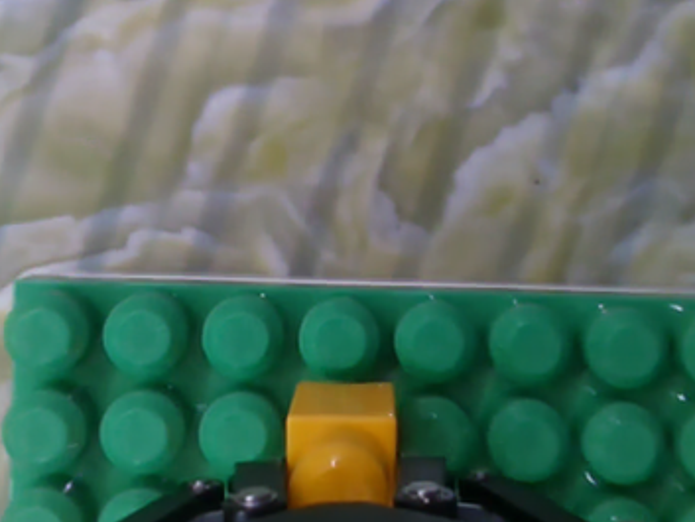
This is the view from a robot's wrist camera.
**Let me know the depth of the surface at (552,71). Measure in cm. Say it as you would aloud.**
Thirty-five centimetres

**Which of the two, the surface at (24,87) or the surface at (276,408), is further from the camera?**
The surface at (24,87)

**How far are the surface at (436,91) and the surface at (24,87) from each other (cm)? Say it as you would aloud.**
Sixteen centimetres

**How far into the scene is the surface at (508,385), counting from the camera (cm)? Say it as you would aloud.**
Thirty centimetres

